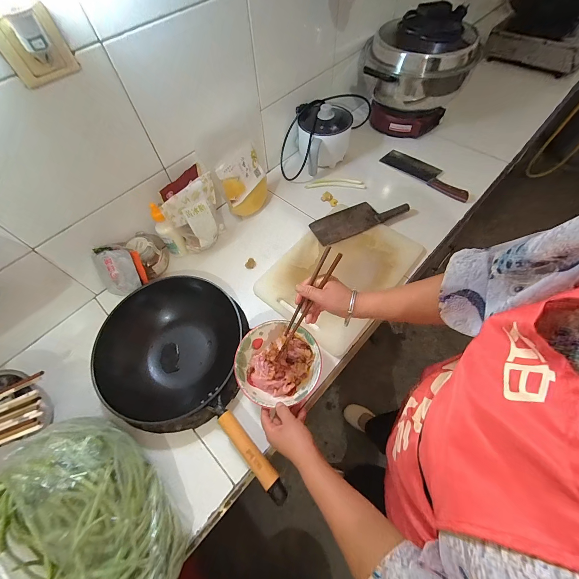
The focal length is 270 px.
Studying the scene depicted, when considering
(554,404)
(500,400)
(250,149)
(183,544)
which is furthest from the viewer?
(250,149)

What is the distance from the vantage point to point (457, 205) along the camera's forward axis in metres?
0.804

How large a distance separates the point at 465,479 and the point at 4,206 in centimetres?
78.0

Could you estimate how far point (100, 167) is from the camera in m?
0.572

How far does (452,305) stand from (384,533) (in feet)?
0.993

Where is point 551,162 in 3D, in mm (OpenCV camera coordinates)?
(1514, -738, 1612)

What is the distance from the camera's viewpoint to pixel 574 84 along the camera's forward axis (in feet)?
3.507

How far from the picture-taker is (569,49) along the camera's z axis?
40.90 inches

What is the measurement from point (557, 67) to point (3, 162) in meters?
1.785

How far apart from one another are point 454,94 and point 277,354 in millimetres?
957

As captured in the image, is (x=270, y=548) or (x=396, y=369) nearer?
(x=270, y=548)

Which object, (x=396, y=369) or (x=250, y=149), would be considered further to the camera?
(x=396, y=369)

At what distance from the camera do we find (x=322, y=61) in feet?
3.102

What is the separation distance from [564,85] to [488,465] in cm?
159.0

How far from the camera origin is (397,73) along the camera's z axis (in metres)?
0.774

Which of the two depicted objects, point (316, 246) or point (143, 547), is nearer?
point (143, 547)

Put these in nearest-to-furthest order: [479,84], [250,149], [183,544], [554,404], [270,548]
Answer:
[554,404], [183,544], [250,149], [270,548], [479,84]

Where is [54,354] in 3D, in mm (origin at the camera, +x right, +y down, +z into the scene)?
(-577, 157, 651)

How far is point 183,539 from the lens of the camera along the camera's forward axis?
44.8cm

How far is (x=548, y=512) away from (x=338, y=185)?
832 millimetres

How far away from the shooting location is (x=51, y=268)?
0.596 m

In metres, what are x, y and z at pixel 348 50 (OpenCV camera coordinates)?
(0.184, -0.757, 0.846)

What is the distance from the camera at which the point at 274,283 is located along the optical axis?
2.301 ft
